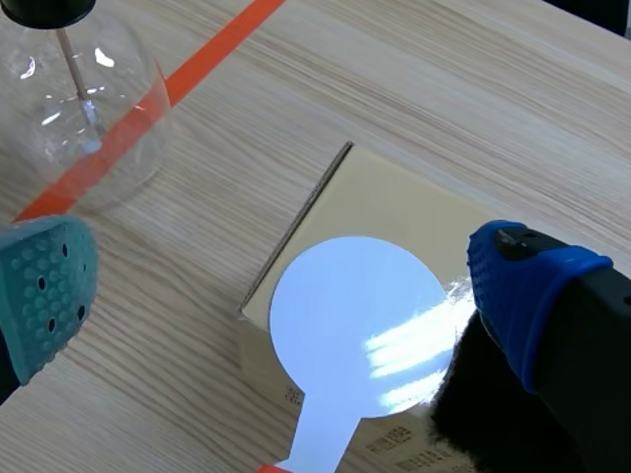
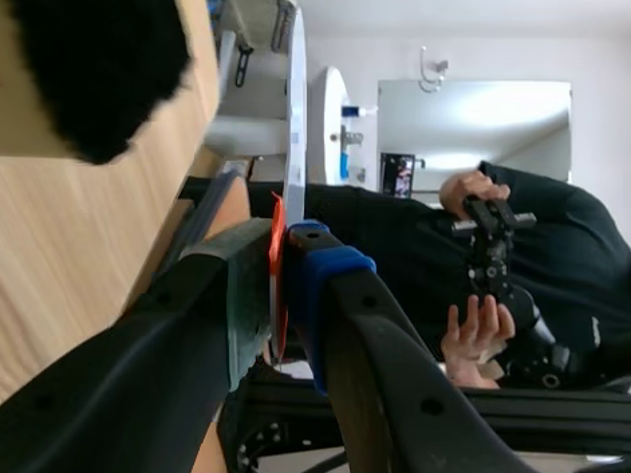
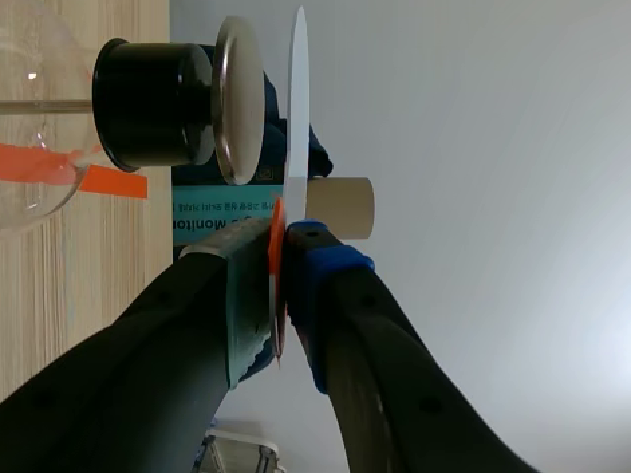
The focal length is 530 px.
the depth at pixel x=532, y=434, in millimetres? 2036
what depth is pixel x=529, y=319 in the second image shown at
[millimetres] 668
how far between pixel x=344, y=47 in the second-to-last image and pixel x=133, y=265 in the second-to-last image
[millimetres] 2278
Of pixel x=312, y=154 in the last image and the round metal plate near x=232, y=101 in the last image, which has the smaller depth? round metal plate near x=232, y=101 in the last image
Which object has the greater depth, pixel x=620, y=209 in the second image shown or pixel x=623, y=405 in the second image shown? pixel x=620, y=209 in the second image shown
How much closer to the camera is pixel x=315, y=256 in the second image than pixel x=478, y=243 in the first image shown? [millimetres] 20
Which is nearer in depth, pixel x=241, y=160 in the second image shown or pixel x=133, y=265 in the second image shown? pixel x=133, y=265 in the second image shown
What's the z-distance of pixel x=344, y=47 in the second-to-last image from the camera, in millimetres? 2474
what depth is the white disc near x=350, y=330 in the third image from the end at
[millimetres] 200
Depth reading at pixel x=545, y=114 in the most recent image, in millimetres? 1070
